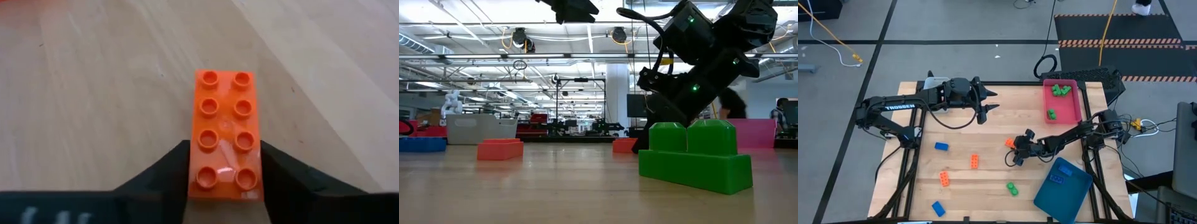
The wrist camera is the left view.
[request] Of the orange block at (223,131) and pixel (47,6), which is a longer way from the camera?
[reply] Pixel (47,6)
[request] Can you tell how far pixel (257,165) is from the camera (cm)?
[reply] Approximately 8.7 centimetres
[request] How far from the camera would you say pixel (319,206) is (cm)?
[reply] Approximately 5.4 centimetres
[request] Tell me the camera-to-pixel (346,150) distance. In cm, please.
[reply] Approximately 10.1 centimetres
